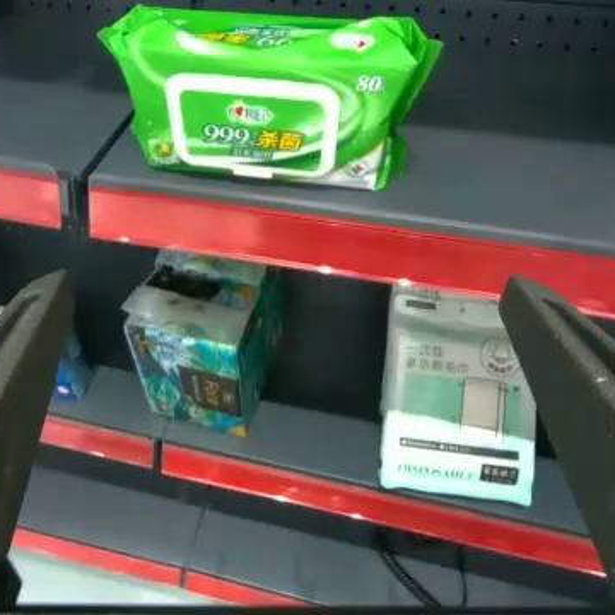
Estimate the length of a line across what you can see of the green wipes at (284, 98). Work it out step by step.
True size: about 18.8 cm
Endpoints: (128, 91), (413, 104)
Apparent size = sqrt((413 - 128)^2 + (104 - 91)^2) = 285 px
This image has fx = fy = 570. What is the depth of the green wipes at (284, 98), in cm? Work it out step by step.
Distance = focal length * true size / apparent size = 570 * 18.8 / 285 = 37.6 cm
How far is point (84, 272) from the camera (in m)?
0.871
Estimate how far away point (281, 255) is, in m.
0.409
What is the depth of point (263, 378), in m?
0.737
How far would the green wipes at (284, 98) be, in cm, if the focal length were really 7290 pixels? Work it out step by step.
Distance = focal length * true size / apparent size = 7290 * 18.8 / 285 = 480.9 cm
